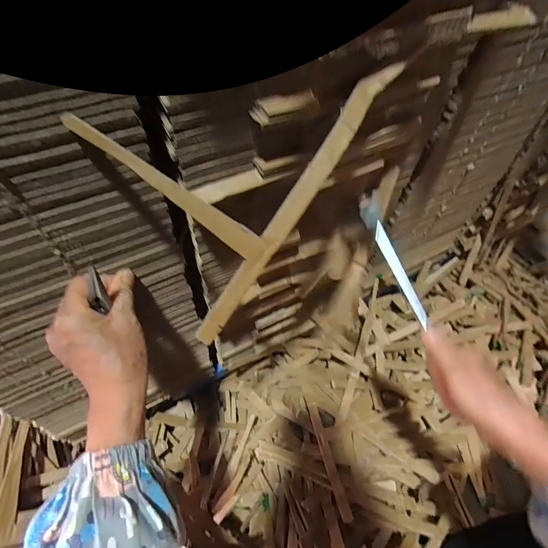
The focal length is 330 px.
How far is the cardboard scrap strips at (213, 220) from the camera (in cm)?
27.3
